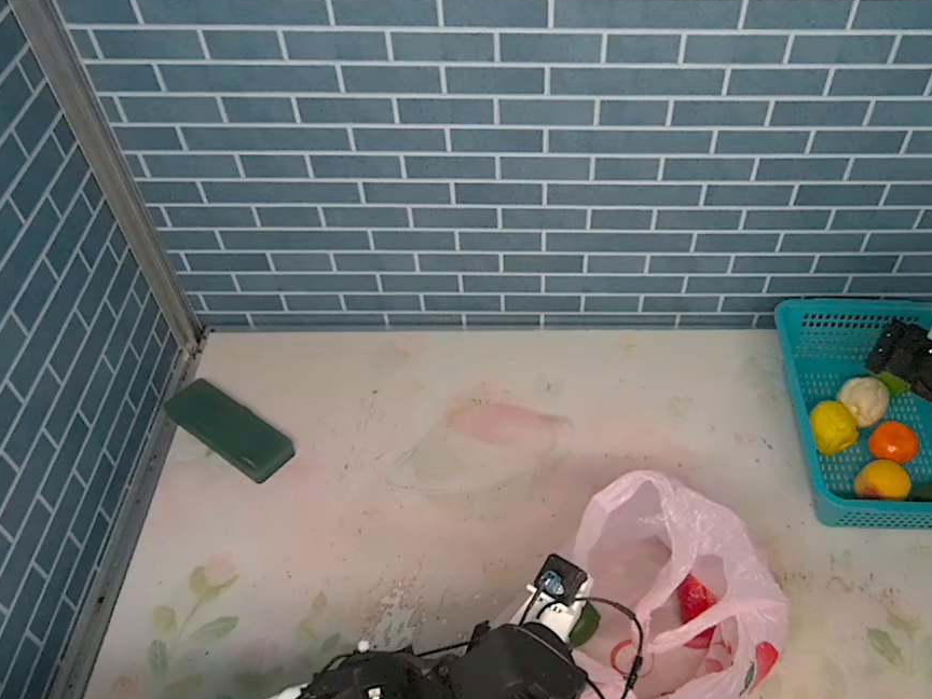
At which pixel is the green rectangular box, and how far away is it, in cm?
(223, 427), 111.0 cm
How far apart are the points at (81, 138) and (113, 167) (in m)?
0.049
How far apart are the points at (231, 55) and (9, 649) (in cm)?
71.1
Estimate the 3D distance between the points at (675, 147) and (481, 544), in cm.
57.0
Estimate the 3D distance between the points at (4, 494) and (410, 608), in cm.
45.3
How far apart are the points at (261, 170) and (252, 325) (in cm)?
30.2
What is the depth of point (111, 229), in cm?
107.8
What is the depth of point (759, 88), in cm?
97.3
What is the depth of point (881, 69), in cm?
95.7
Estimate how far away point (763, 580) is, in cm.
79.4
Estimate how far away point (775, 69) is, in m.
0.956
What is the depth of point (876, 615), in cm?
95.2
